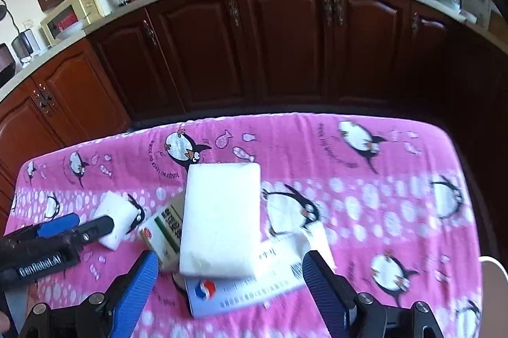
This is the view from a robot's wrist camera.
Measured along its longest side, the larger white foam block at (x=222, y=209) is about 8.7 centimeters.
The physical width of the larger white foam block at (x=222, y=209) comes out to 5.7 centimeters.
